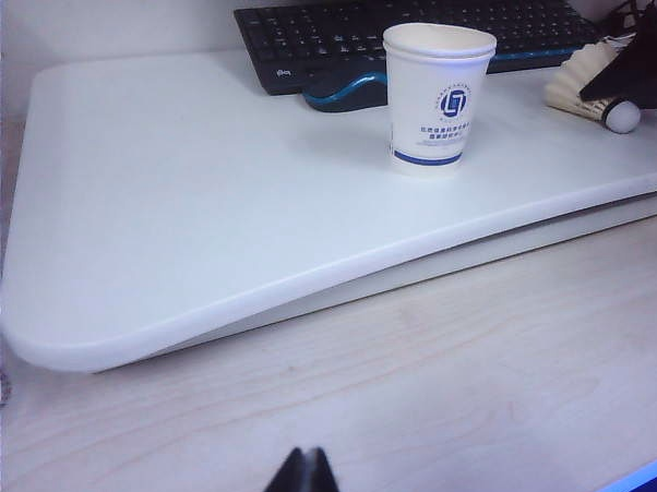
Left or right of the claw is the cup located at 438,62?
I'd say right.
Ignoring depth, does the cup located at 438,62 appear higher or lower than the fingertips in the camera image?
The cup located at 438,62 is higher in the camera image.
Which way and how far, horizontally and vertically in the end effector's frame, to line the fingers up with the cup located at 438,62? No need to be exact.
It's 5 cm to the right and 4 cm up.
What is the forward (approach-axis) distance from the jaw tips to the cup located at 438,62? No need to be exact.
About 25 cm.
